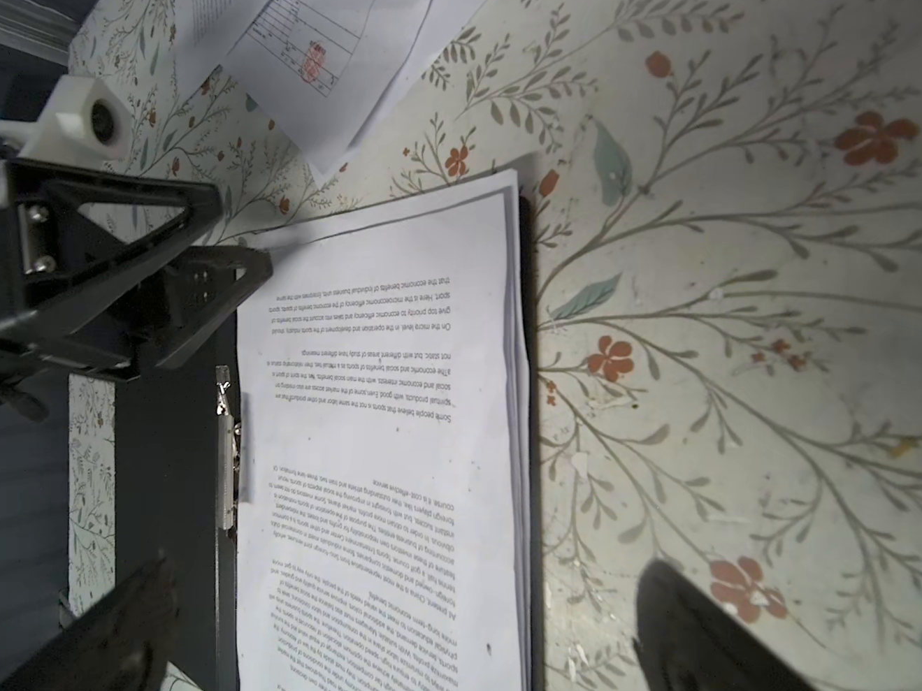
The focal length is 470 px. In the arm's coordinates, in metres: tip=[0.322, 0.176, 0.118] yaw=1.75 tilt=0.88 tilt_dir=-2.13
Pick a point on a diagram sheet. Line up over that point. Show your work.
Diagram sheet: at (321, 52)
Where the gripper would land: (594, 483)
Offset right in the image ≈ -0.151 m
Offset up in the image ≈ 0.213 m
Image right, in the arm's axes = (cos(yaw), sin(yaw)) = (cos(1.75), sin(1.75)) = (-0.178, 0.984)
Image up, in the arm's axes = (-sin(yaw), cos(yaw)) = (-0.984, -0.178)
Move = offset right × image right + offset up × image up = -0.151 × (-0.178, 0.984) + 0.213 × (-0.984, -0.178) = (-0.183, -0.186) m
Target = tip + move = (0.322, 0.176) + (-0.183, -0.186) = (0.139, -0.010) m
Length of the move = √((-0.183)² + (-0.186)²) = 0.261 m
Lined up before moving (within 0.02 m)? 0.261 ≥ 0.02, so no
